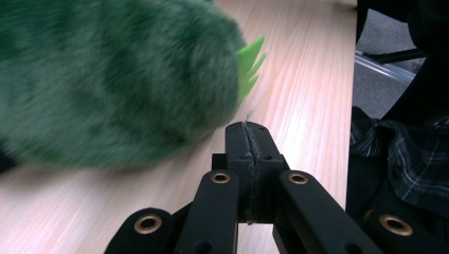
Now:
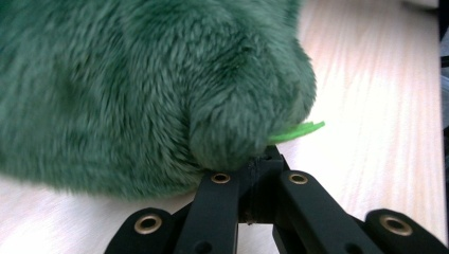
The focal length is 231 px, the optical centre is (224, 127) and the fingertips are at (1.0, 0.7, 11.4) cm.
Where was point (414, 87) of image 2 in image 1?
[332, 74]
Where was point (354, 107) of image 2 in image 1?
[279, 93]
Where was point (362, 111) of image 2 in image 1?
[286, 96]
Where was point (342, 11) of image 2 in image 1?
[275, 11]
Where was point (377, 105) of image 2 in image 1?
[299, 90]
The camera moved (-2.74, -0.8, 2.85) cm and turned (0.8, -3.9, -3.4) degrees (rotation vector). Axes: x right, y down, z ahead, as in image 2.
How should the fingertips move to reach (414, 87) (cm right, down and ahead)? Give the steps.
Same point in image 1: (332, 74)
Lens distortion: small
Without the rotation = (332, 74) rotated by (-0.8, 3.9, 3.4) degrees = (354, 83)
Shift in x = 354 - 414 = -60 px
Pixels from centre = 354 - 224 = 130 px
Depth = (focal length × move right - pixels from centre × move ahead) / shift = (231 × (-2.74) - 130 × 2.85) / (-60) = (-632.94 - 370.5) / (-60) = -1003.44 / (-60) = 16.7 cm
Right of the camera ≈ 13.9 cm
Down from the camera ≈ -2.9 cm
From the fingertips = (right, down, depth) - fingertips = (13.9, -2.9, 16.7) - (1.0, 0.7, 11.4) = (12.9, -3.6, 5.3) cm
Between the fingers? no
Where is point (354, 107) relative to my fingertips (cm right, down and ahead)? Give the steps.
Same point in image 1: (279, 93)
Lens distortion: small
Without the rotation = (279, 93) rotated by (-0.8, 3.9, 3.4) degrees = (298, 100)
Shift in x = 298 - 354 = -56 px
Pixels from centre = 298 - 224 = 74 px
Depth = (focal length × move right - pixels from centre × move ahead) / shift = (231 × (-2.74) - 74 × 2.85) / (-56) = (-632.94 - 210.9) / (-56) = -843.84 / (-56) = 15.1 cm
Right of the camera = (x - centre x) × depth / focal length = (354 - 224) × 15.1 / 231 = 8.5 cm
Down from the camera = (y - centre y) × depth / focal length = (107 - 127) × 15.1 / 231 = -1.3 cm
From the fingertips = (right, down, depth) - fingertips = (8.5, -1.3, 15.1) - (1.0, 0.7, 11.4) = (7.5, -2.0, 3.7) cm
Between the fingers? no
